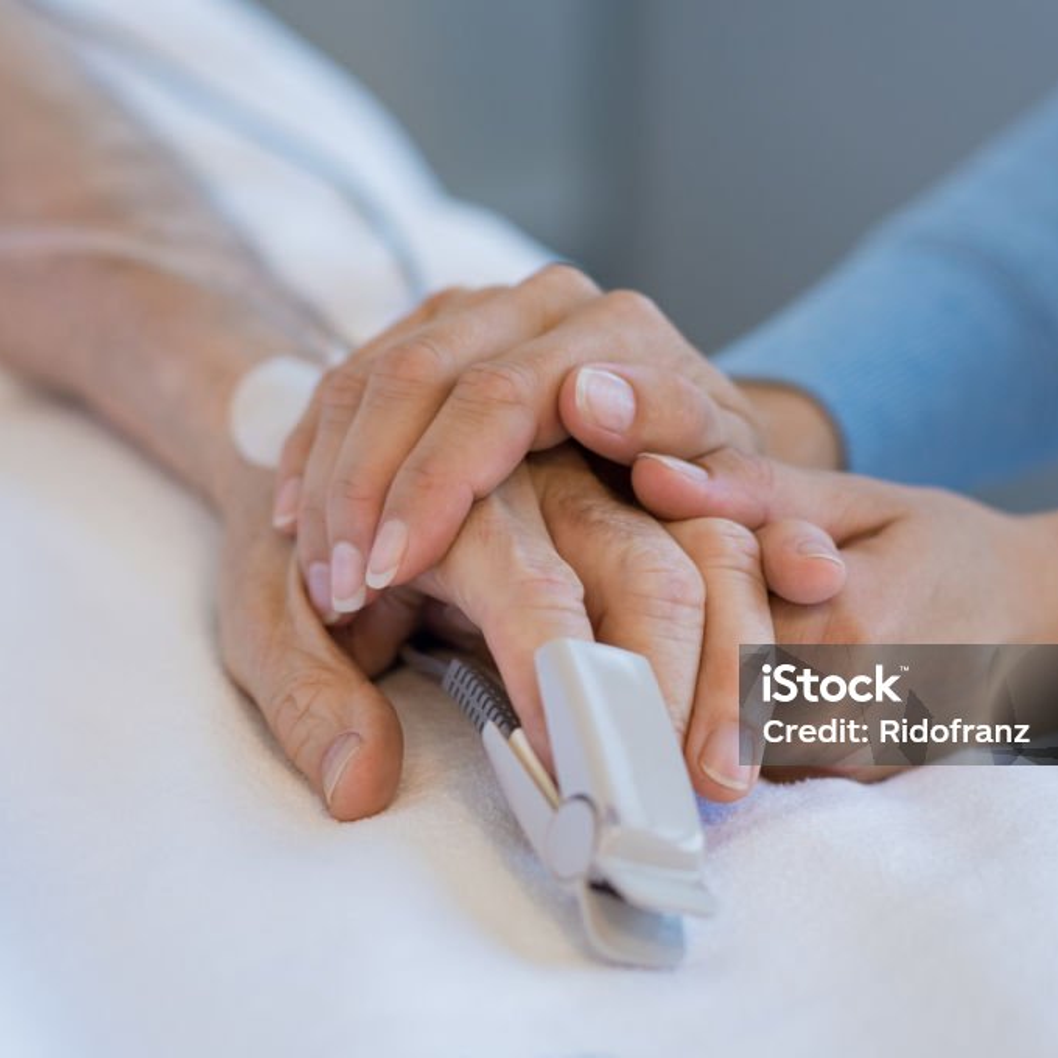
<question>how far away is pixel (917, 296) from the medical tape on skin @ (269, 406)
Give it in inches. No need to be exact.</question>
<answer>7</answer>
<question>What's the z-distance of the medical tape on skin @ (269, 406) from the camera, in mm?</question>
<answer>487</answer>
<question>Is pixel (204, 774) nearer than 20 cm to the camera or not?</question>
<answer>No</answer>
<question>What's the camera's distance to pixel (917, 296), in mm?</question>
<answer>577</answer>
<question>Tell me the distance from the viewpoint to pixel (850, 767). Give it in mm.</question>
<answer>416</answer>
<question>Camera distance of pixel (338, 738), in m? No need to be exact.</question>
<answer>0.39</answer>
